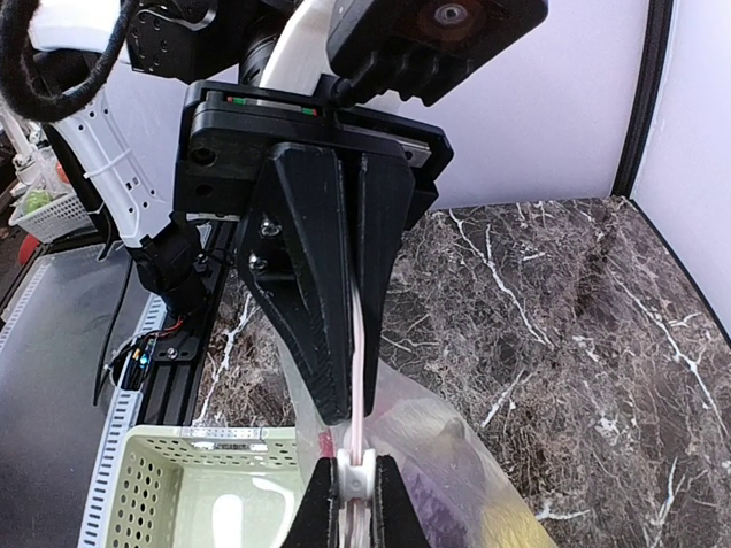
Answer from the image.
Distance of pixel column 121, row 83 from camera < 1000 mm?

Yep.

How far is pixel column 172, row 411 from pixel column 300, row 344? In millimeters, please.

Approximately 379 mm.

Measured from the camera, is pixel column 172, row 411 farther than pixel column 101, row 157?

Yep.

